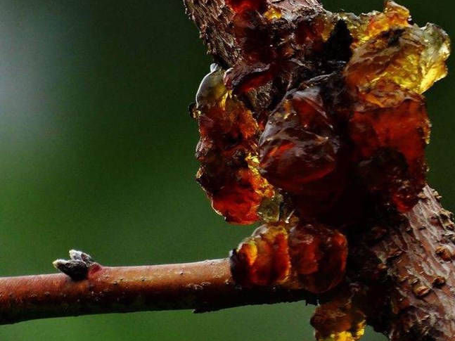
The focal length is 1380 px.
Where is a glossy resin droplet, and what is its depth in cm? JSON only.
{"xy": [229, 154], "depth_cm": 25.6}
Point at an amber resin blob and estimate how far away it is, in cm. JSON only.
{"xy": [322, 145], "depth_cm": 23.5}
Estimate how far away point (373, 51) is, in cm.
23.7
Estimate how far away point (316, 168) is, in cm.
23.3
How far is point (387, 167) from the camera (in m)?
0.235
